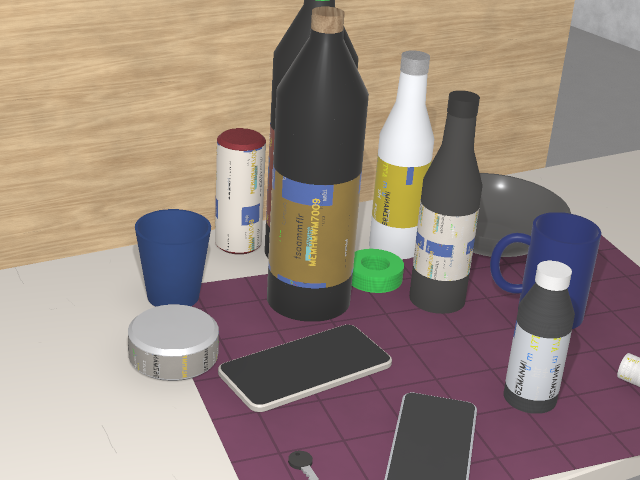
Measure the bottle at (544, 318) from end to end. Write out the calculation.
True size ≈ 14.6 cm
Endpoints: (526, 412), (556, 261)
Size in the image = √((556 - 526)² + (412 - 261)²) = 154 px
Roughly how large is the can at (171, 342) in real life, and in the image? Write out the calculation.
True size ≈ 8.3 cm
Endpoints: (128, 342), (218, 342)
Size in the image = 218 - 128 = 90 px
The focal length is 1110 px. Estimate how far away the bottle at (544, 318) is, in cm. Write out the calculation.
Distance = focal length · true size / size in the image = 1110 · 14.6 / 154 = 105.2 cm
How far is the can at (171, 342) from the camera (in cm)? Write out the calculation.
Distance = focal length · true size / size in the image = 1110 · 8.3 / 90 = 102.4 cm
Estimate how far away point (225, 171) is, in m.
1.20
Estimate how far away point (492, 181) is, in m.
1.36
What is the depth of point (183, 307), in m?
1.08
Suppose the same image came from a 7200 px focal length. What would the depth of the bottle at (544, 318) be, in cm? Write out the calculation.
Distance = focal length · true size / size in the image = 7200 · 14.6 / 154 = 682.6 cm
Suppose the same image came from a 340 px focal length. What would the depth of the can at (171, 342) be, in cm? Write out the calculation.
Distance = focal length · true size / size in the image = 340 · 8.3 / 90 = 31.4 cm
